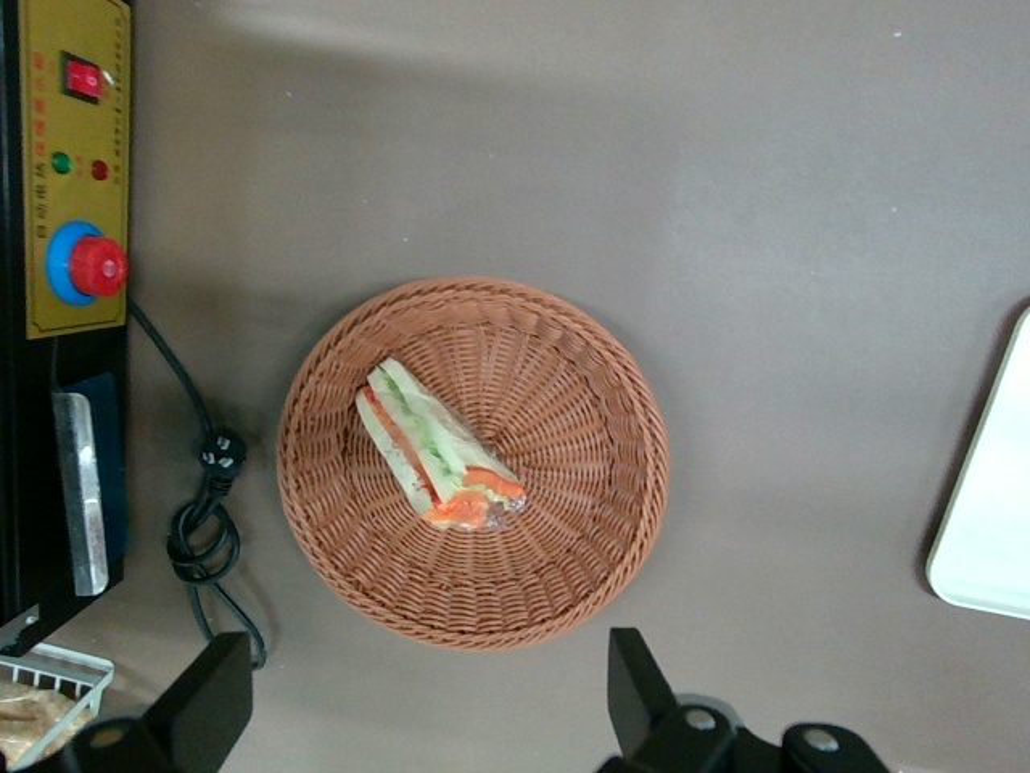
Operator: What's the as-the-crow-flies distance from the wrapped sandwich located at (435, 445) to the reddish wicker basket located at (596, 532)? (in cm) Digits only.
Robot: 15.5
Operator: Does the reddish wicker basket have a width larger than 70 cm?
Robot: No
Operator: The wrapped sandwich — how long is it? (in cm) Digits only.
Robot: 14.7
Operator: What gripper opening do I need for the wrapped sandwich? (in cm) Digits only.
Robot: 6.1
